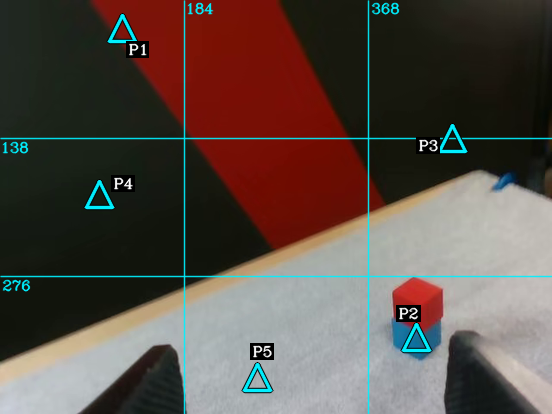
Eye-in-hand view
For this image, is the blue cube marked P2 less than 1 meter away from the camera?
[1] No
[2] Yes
2

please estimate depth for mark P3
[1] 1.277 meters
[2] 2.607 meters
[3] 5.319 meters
1

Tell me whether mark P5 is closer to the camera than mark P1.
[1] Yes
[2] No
1

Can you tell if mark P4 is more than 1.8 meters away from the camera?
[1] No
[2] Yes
1

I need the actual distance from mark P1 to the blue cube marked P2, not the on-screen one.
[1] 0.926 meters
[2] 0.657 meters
2

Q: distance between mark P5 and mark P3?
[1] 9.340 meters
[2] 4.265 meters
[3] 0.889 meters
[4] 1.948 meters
3

